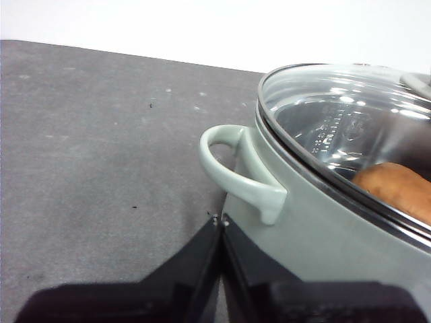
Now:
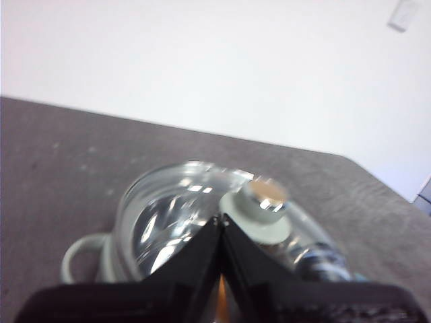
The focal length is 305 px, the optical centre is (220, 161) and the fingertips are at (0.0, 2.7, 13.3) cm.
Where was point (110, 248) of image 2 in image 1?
[254, 137]
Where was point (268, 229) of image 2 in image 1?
out of view
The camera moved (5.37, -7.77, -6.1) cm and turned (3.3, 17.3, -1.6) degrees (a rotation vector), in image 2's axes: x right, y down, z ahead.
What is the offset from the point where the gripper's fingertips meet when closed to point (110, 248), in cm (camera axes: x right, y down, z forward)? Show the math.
Match in image 1: (254, 137)
Lens distortion: small
Corrected for the turn = (254, 137) rotated by (-3.3, -17.3, 1.6) degrees = (161, 154)
Shift in y = 154 - 248 = -94 px
Pixels from centre = 154 - 161 = -7 px
Depth = (focal length · move down - pixels from centre · move ahead) / shift = (305 · (-7.77) - (-7) · (-6.1)) / (-94) = (-2369.85 - 42.7) / (-94) = -2412.55 / (-94) = 25.7 cm
Right of the camera ≈ -9.1 cm
Down from the camera ≈ 7.2 cm
From the fingertips = (right, down, depth) - fingertips = (-9.1, 7.2, 25.7) - (0.0, 2.7, 13.3) = (-9.1, 4.5, 12.4) cm
Is that point where the fingertips would close? no
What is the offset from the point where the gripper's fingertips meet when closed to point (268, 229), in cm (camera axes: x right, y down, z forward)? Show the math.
Match in image 1: out of view, so can't triangulate
Depth ≈ 26.3 cm
Right of the camera = (x - centre x) · depth / focal length = (268 - 220) · 26.3 / 305 = 4.1 cm
Down from the camera = (y - centre y) · depth / focal length = (229 - 161) · 26.3 / 305 = 5.9 cm
From the fingertips = (right, down, depth) - fingertips = (4.1, 5.9, 26.3) - (0.0, 2.7, 13.3) = (4.1, 3.2, 13.0) cm
Is that point where the fingertips would close? no
